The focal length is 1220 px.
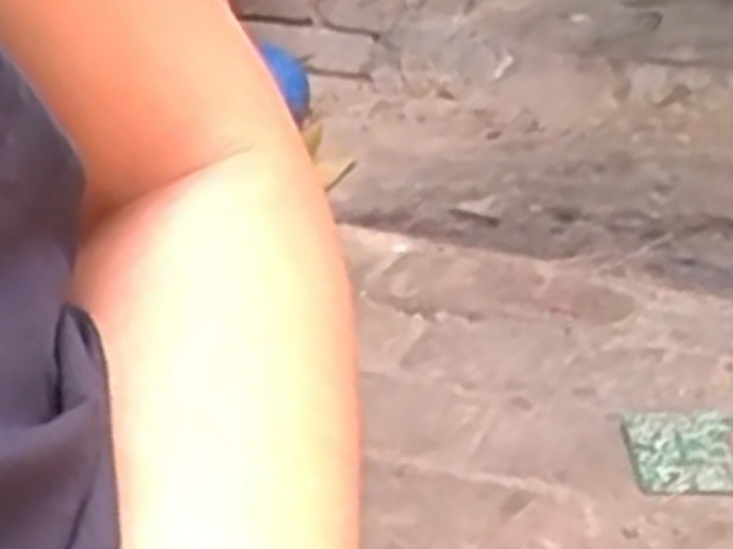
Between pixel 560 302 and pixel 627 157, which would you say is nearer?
pixel 560 302

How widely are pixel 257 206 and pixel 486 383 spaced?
639 mm

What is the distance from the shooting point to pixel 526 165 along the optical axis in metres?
1.360

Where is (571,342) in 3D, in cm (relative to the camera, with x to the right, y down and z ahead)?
(16.7, 5.6, 98.7)

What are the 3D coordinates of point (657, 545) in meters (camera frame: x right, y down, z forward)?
(0.173, 0.161, 0.718)

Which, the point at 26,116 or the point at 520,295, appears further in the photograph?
the point at 520,295

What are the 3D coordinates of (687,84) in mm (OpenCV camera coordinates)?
(370, -220, 1389)

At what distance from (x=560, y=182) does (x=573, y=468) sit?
0.566 metres

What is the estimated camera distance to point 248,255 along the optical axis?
11.33 inches

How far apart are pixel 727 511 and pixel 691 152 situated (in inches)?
26.36

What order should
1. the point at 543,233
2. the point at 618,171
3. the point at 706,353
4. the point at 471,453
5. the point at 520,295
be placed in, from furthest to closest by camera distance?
the point at 618,171 > the point at 543,233 > the point at 520,295 > the point at 706,353 > the point at 471,453

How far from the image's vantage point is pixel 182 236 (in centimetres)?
28.1

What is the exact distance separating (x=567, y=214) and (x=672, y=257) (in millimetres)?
152

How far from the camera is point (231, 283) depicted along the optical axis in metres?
0.282

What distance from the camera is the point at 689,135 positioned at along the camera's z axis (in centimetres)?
136.8

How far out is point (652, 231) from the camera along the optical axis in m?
1.167

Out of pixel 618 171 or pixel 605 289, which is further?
pixel 618 171

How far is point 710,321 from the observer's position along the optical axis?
39.59 inches

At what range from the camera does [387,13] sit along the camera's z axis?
1.585m

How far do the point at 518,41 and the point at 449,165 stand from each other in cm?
26.7

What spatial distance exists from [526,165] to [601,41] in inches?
10.70

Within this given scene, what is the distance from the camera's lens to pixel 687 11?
158.3 centimetres

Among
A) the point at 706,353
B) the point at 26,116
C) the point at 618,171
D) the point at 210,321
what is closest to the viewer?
the point at 26,116
